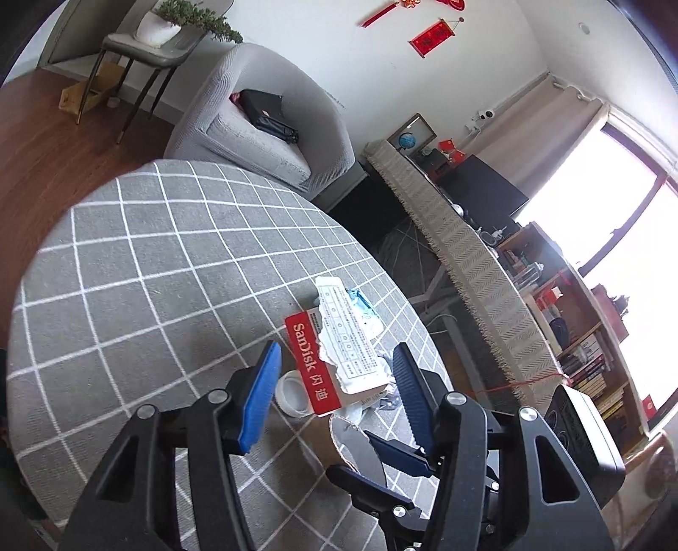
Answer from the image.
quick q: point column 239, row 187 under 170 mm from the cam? no
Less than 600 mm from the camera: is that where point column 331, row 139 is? no
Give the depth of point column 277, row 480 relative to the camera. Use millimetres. around 111 mm
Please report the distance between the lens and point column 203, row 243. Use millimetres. around 178 mm
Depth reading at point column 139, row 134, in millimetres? around 839 mm
